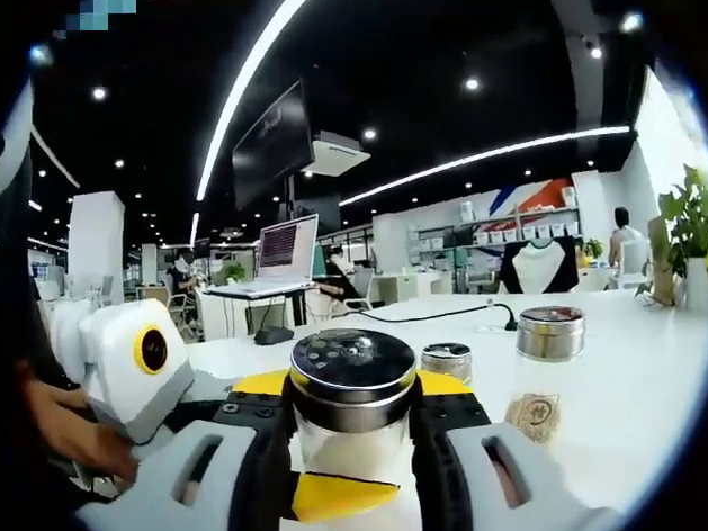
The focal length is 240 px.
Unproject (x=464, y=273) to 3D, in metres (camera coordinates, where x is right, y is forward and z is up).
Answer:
(2.086, 4.165, -0.158)

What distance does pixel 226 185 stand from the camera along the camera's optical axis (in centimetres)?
414.3

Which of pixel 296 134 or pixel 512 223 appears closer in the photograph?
pixel 296 134

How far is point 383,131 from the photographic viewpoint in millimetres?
3113

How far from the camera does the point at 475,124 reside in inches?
107.95

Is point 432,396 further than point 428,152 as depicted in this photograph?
No

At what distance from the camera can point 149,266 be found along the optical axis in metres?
4.755

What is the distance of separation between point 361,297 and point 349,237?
11.859 ft

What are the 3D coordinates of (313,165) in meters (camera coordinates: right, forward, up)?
(-0.608, 3.327, 1.500)

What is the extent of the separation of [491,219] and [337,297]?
155.73 inches

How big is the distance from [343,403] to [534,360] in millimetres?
121

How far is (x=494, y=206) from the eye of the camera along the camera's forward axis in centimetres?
457.7

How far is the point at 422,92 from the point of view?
2228 millimetres

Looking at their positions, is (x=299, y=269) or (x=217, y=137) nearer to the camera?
(x=299, y=269)

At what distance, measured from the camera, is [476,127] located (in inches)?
111.42

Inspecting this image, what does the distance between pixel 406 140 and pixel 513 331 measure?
3.656 meters

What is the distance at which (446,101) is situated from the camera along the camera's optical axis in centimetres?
234.6

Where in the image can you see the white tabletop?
(625,390)
